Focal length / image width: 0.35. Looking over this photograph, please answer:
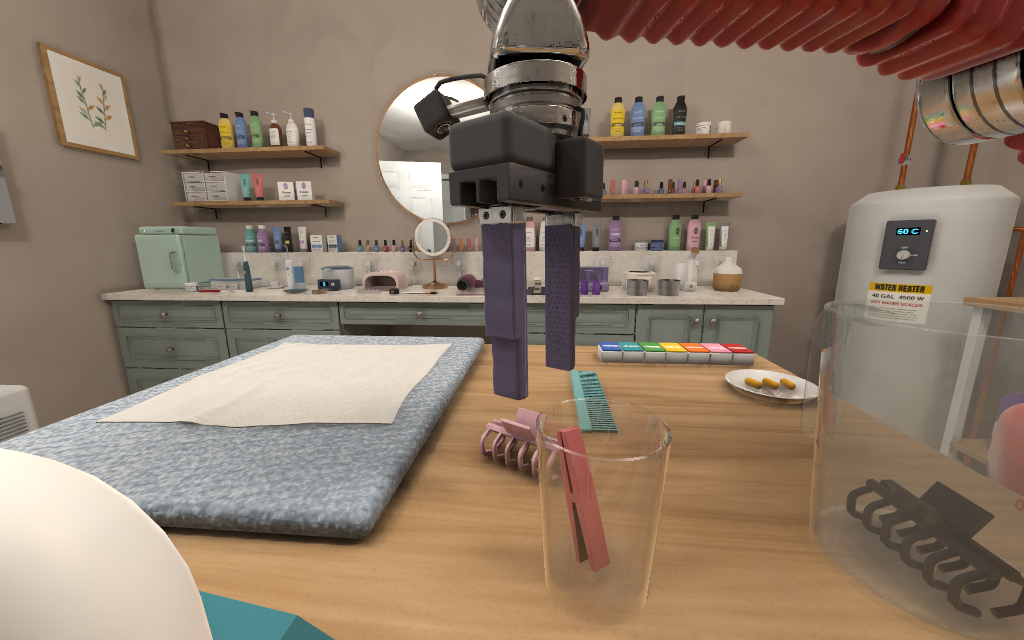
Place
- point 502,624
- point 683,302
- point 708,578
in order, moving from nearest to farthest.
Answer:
point 502,624 < point 708,578 < point 683,302

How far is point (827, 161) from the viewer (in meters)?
2.01

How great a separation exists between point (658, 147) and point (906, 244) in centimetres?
114.6

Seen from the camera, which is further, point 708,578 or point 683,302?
point 683,302

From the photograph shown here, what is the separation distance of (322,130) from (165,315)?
1.28 meters

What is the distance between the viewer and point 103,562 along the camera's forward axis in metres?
0.07

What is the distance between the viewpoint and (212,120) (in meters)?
2.25

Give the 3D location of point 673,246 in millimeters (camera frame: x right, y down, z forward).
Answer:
(882, -402, 2088)

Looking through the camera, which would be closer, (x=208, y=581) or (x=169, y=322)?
(x=208, y=581)

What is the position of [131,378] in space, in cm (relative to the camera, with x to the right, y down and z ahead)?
(-202.5, 31.1, 203.5)

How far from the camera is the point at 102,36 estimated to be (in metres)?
1.92

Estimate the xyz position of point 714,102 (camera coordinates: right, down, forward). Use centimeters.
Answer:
(106.0, -113.8, 200.1)

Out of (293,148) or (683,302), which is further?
(293,148)

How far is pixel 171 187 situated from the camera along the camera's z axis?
2.28m

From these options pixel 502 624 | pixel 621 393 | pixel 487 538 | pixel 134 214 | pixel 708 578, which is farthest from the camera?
pixel 134 214

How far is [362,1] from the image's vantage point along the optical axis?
6.736ft

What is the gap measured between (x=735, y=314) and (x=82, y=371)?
308.6 cm

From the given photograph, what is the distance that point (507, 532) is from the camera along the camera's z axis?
0.804 feet

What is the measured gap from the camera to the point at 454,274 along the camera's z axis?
2.20 m

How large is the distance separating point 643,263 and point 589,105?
0.90 metres

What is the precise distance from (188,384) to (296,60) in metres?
2.42

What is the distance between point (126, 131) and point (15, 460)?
2.92 m

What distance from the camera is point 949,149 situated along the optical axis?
190.9 cm
